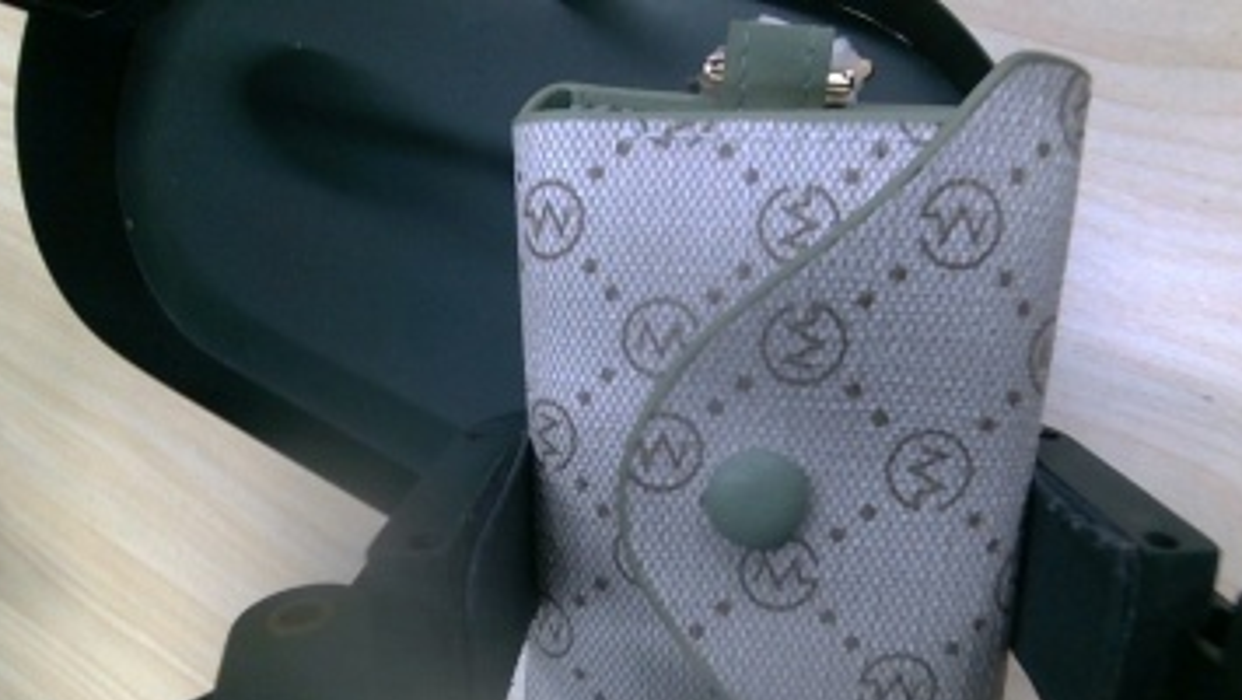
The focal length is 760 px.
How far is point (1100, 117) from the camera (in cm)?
15.8
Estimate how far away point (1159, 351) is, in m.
0.16
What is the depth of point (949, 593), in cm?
7.5
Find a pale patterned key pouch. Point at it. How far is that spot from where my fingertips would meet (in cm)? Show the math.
Where the fingertips would meet: pixel (744, 463), depth ~ 11.2 cm
Pale patterned key pouch: pixel (795, 253), depth ~ 6.9 cm
Ahead = object depth - fingertip depth = 6.9 - 11.2 = -4.3 cm
Right of the fingertips ~ 0.1 cm
Down from the fingertips ~ -2.2 cm
Distance = sqrt(ahead**2 + right**2 + down**2) = sqrt((-4.3)**2 + 0.1**2 + (-2.2)**2) = 4.8 cm
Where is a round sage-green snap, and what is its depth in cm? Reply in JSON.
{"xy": [753, 498], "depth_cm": 7.3}
